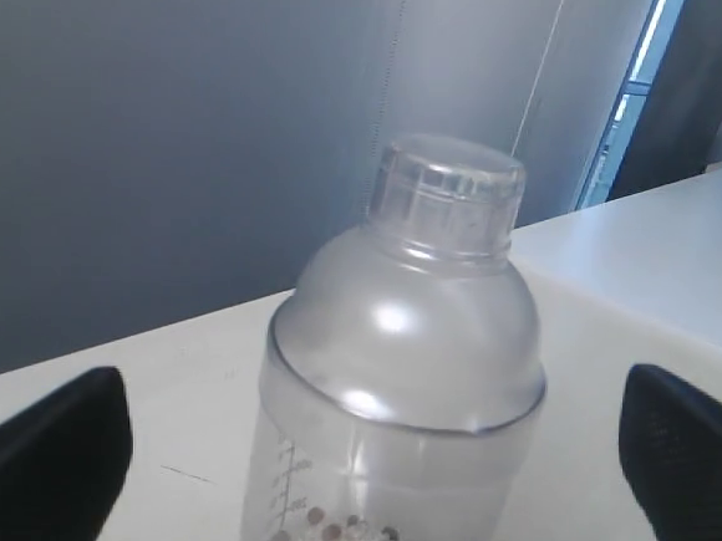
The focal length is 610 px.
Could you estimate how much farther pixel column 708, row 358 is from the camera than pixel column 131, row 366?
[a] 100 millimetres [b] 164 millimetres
[b] 164 millimetres
